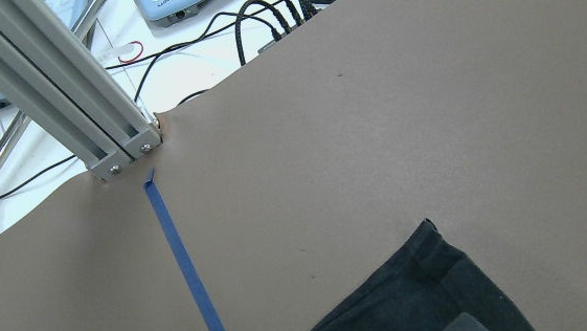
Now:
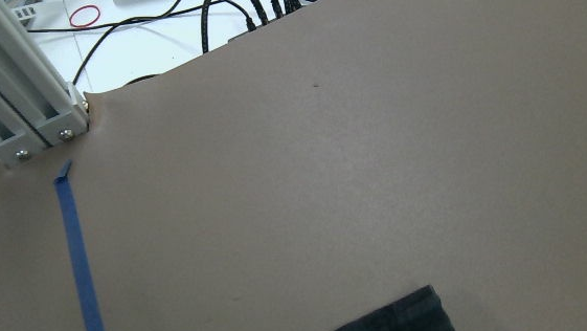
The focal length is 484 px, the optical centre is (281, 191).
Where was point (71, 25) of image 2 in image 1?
[120, 61]
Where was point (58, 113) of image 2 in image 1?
[138, 132]
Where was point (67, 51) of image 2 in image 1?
[122, 84]
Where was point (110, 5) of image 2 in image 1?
[150, 38]
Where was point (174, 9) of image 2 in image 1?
[207, 32]
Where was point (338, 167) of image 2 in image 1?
[368, 136]
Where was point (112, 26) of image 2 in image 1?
[155, 56]
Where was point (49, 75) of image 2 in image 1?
[128, 101]
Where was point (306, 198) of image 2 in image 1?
[345, 165]
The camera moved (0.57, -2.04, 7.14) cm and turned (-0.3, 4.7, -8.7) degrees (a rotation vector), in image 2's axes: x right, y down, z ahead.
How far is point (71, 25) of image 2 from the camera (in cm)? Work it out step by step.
Match in image 1: (120, 61)
Lens distortion: small
With the camera's turn undone = (120, 61) rotated by (0.3, -4.7, 8.7) degrees = (97, 28)
Shift in x = 97 - 71 = 26 px
Pixels from centre = 97 - 281 = -184 px
Depth = (focal length · move right - pixels from centre · move ahead) / shift = (484 · 0.57 - (-184) · 7.14) / 26 = (275.88 - (-1313.76)) / 26 = 1589.64 / 26 = 61.1 cm
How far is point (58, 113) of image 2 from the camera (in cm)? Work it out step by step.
Match in image 1: (138, 132)
Lens distortion: small
With the camera's turn undone = (138, 132) rotated by (0.3, -4.7, 8.7) degrees = (105, 103)
Shift in x = 105 - 58 = 47 px
Pixels from centre = 105 - 281 = -176 px
Depth = (focal length · move right - pixels from centre · move ahead) / shift = (484 · 0.57 - (-176) · 7.14) / 47 = (275.88 - (-1256.64)) / 47 = 1532.52 / 47 = 32.6 cm
